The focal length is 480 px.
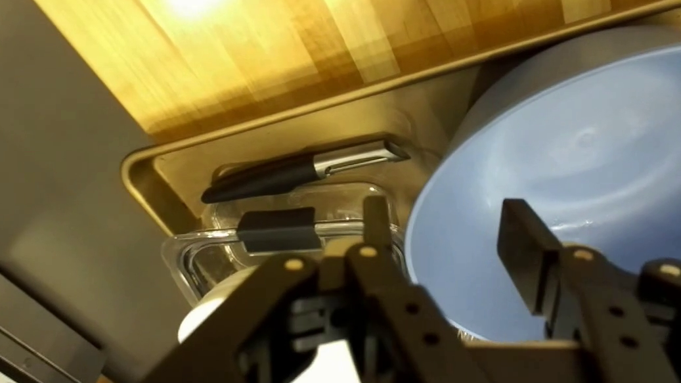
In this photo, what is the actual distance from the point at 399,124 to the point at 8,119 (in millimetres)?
1919

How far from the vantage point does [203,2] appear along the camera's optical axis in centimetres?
32.2

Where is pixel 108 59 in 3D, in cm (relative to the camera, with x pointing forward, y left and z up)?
(35.9, 17.0, 9.7)

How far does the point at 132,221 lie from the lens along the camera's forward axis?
2107 millimetres

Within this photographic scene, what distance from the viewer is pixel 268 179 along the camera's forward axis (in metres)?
0.398

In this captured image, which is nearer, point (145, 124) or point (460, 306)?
point (460, 306)

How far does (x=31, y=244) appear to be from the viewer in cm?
229.4

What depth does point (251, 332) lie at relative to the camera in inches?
3.73

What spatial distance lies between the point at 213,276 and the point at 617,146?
1.110 ft

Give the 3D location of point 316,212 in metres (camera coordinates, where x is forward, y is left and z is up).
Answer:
(0.385, 0.019, -0.017)

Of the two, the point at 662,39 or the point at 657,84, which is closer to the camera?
the point at 662,39

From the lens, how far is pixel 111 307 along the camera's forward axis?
2.581 m

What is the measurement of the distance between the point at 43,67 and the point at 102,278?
1168 mm

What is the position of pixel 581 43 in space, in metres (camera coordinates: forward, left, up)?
(0.256, -0.132, 0.081)

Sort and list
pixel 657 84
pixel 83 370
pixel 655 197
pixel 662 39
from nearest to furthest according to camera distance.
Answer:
1. pixel 662 39
2. pixel 657 84
3. pixel 655 197
4. pixel 83 370

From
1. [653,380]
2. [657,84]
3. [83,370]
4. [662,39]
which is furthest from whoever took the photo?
[83,370]

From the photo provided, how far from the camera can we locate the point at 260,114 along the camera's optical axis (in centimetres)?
37.7

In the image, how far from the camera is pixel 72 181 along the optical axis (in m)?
1.983

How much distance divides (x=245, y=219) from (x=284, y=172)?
0.160 feet

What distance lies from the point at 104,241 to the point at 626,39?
235.1 cm

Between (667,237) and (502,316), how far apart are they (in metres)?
0.147

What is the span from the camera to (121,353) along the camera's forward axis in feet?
9.500
